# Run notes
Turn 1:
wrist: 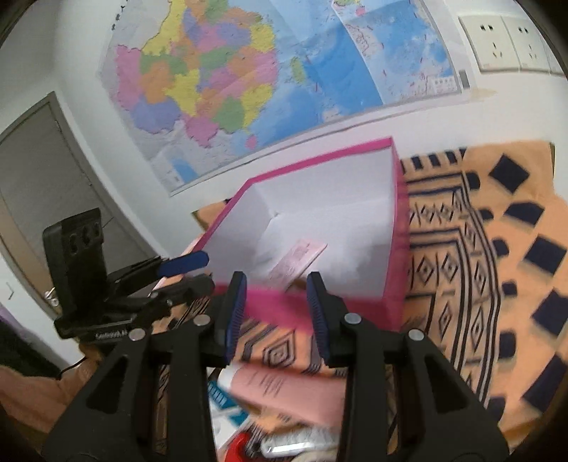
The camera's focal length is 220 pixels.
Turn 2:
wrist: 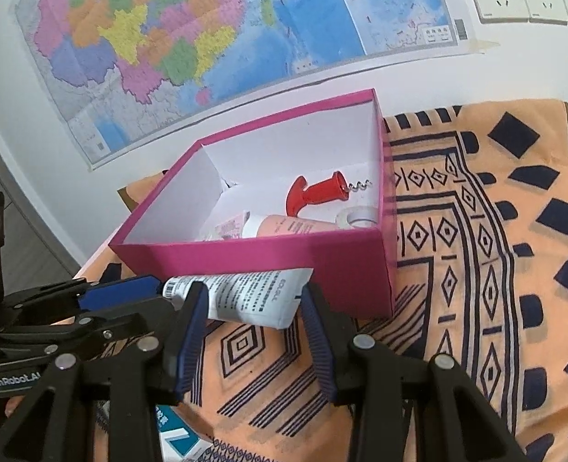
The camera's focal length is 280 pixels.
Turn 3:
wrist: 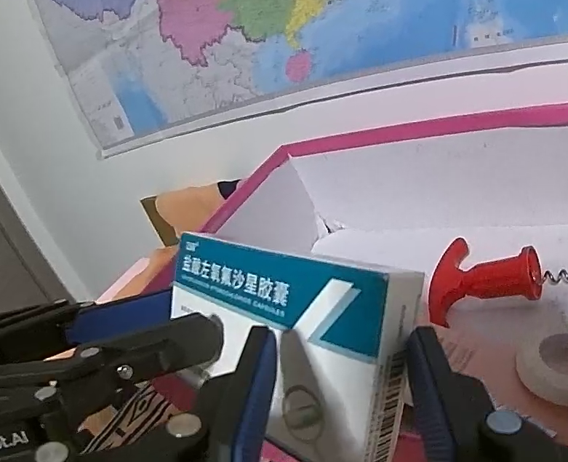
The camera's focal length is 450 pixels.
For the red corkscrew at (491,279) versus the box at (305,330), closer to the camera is the box.
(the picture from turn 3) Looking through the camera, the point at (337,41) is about 0.370 metres away.
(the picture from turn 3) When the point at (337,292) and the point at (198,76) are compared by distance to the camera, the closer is the point at (337,292).
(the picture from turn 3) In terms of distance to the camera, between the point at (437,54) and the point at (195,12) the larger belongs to the point at (195,12).
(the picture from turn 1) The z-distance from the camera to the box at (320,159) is 0.338 metres.
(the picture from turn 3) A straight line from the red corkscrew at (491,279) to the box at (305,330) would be 0.197 metres long.
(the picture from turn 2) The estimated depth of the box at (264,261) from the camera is 0.199 metres.
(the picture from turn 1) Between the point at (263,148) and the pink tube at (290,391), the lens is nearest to the pink tube at (290,391).
